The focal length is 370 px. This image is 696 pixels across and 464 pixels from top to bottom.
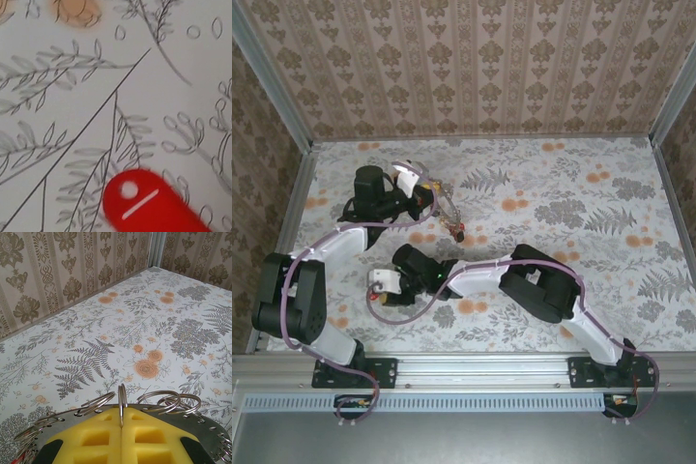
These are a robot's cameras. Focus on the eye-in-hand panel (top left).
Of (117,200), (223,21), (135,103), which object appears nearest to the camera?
(117,200)

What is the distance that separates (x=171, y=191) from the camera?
11.5cm

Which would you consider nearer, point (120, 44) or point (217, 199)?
point (217, 199)

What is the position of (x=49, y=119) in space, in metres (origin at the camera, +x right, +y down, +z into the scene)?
(-0.022, 0.001, 0.126)

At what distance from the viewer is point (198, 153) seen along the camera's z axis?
0.124m

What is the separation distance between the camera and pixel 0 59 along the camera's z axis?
5.39 inches

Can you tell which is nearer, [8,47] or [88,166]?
[88,166]

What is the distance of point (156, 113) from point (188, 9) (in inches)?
2.13

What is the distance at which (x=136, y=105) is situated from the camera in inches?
5.19

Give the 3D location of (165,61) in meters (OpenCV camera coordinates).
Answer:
(0.019, -0.021, 0.143)

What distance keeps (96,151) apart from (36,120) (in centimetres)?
2.2

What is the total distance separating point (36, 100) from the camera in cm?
13.0

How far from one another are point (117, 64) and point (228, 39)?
0.049 meters

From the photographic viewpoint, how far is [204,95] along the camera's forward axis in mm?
137

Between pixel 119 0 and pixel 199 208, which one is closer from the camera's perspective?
pixel 199 208

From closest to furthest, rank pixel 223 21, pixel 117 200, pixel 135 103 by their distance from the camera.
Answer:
1. pixel 117 200
2. pixel 135 103
3. pixel 223 21

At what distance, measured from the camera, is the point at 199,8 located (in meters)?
0.159

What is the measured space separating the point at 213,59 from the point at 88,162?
0.216ft

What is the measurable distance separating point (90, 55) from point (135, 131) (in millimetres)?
35

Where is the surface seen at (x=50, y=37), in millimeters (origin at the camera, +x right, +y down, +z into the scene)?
(-24, -29, 144)

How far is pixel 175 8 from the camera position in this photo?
0.157 m

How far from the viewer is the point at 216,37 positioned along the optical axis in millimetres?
152
